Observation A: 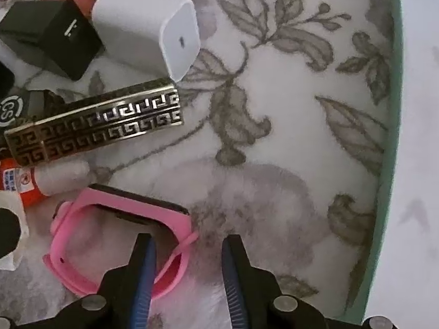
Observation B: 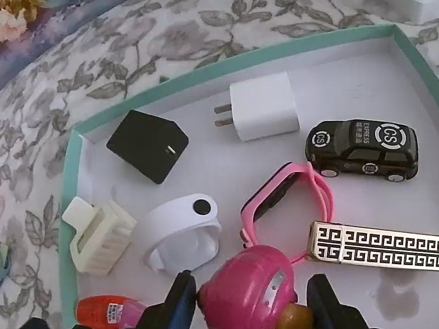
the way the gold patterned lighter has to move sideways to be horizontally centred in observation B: left.
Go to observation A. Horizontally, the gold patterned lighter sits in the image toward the left.
